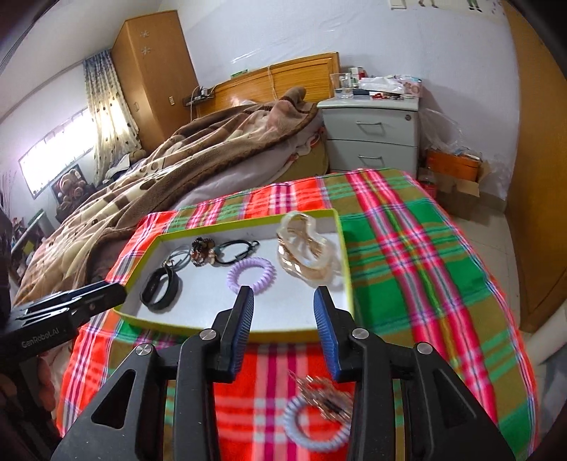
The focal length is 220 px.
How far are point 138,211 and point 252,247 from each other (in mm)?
440

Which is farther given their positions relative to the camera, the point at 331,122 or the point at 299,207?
the point at 331,122

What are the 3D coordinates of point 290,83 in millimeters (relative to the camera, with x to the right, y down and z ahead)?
(54, -950, 1097)

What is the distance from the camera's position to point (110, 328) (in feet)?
0.712

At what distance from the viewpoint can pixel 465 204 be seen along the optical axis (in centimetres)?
77.5

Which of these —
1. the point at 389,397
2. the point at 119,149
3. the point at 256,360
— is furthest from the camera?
the point at 119,149

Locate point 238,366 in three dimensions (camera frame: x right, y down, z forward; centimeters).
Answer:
(-1.6, 4.7, 6.9)

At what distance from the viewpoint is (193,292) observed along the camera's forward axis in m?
0.244

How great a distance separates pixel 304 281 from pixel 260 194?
21.2 cm

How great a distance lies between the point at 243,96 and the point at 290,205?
147.7 cm

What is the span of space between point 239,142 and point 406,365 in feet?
2.426

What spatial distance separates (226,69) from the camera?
139.2cm

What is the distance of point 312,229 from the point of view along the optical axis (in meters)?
0.231

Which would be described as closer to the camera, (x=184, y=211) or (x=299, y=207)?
(x=299, y=207)

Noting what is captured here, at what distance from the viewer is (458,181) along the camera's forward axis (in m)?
0.751

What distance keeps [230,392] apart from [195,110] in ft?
7.219

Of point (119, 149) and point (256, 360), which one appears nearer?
point (256, 360)

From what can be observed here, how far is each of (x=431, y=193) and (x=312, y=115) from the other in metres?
0.638

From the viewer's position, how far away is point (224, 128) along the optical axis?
1016 mm

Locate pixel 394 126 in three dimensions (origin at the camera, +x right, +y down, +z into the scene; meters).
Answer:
(0.408, -0.403, 0.640)

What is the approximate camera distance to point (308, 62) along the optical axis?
0.948 metres

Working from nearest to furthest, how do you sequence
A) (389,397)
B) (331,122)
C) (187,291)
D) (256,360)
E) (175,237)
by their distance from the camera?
(389,397)
(256,360)
(187,291)
(175,237)
(331,122)

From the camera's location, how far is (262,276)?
9.46 inches
